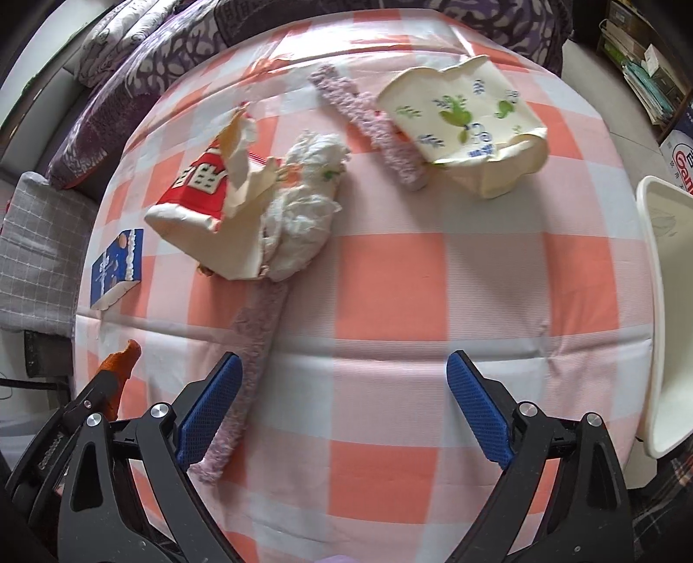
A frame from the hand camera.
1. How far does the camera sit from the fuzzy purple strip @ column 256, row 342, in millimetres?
Roughly 133 millimetres.
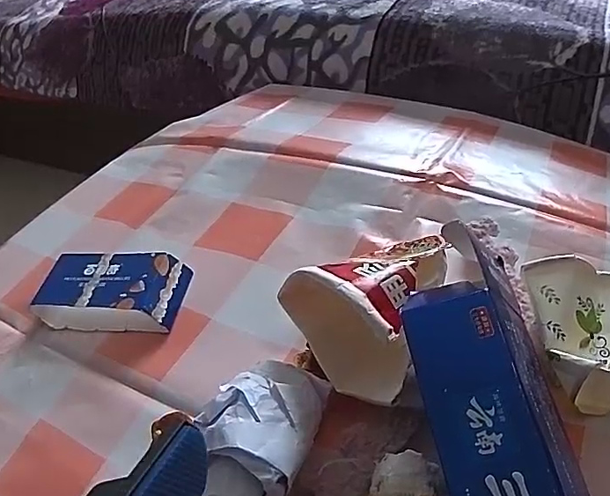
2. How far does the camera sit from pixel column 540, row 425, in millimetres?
Roughly 187 millimetres.
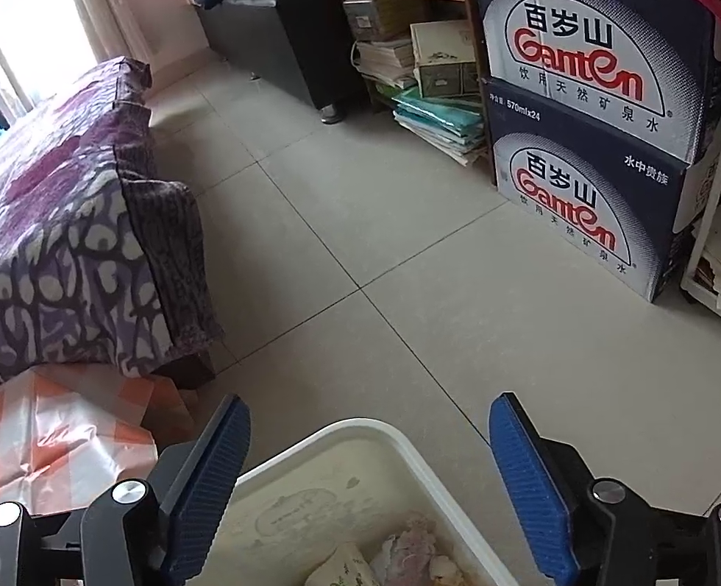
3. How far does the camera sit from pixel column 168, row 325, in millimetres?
Roughly 524 millimetres.
